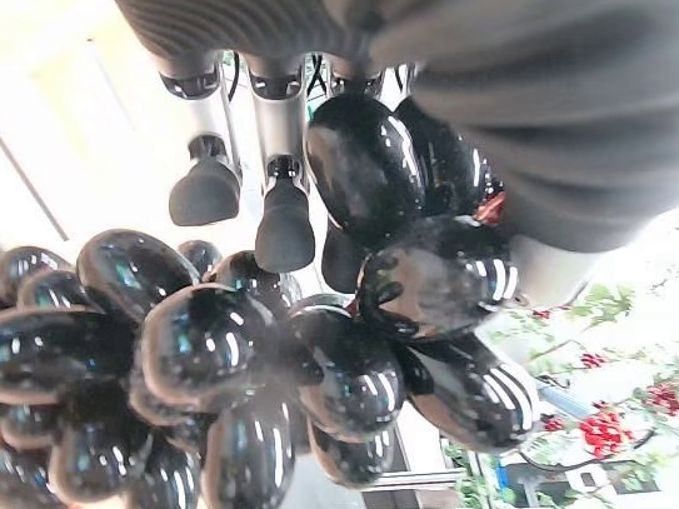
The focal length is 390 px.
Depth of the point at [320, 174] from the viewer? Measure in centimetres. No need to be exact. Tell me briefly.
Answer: Looking through the camera, the point at [320, 174] is about 9 cm away.
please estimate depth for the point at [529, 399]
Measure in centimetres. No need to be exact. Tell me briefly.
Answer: The point at [529, 399] has a depth from the camera of 8 cm.
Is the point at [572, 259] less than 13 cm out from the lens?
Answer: Yes.
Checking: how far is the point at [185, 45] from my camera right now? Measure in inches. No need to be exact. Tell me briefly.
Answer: Along the camera's viewing axis, the point at [185, 45] is 3 in out.
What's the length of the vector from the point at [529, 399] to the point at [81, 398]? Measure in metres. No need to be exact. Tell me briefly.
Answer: As the crow flies, the point at [529, 399] to the point at [81, 398] is 0.10 m.
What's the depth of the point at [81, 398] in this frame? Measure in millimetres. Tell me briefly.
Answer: From where the picture was taken, the point at [81, 398] is about 85 mm away.
